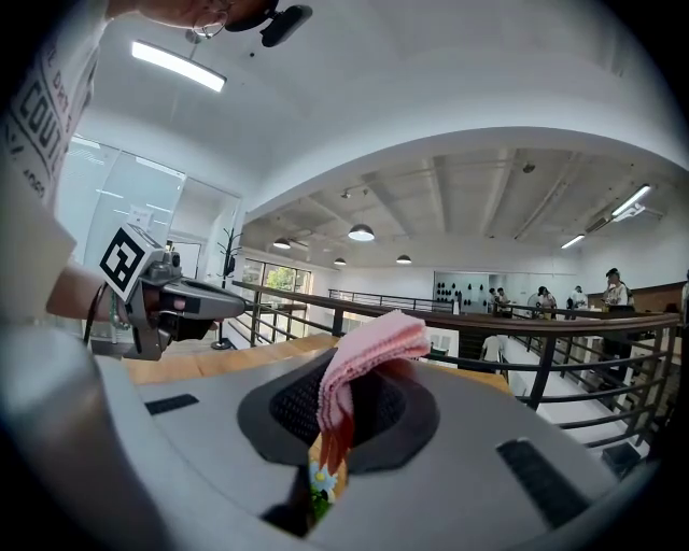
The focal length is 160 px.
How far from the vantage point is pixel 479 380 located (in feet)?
1.47

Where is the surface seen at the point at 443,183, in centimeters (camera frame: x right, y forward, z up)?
(211.4, 294.9, 187.0)

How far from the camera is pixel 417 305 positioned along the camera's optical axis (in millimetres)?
5402

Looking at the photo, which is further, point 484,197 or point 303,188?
point 484,197

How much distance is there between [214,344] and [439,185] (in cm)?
501.7

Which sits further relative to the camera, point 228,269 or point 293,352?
point 228,269

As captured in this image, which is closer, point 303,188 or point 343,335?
point 343,335

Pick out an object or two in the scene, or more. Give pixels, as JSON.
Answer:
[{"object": "cloth", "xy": [363, 358]}, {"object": "flower", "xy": [320, 481]}]

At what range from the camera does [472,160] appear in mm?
2133

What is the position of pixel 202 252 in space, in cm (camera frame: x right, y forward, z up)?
(-334.1, 311.9, 42.4)

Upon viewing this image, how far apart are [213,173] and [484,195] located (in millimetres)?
5187

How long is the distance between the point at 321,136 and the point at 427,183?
8.383ft

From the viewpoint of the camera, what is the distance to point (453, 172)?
2.57 meters

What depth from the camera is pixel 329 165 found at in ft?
4.42

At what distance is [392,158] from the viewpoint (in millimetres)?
1098

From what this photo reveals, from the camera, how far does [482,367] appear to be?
1.852 feet

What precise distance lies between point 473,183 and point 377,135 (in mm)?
2963

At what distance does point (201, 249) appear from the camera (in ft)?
10.20
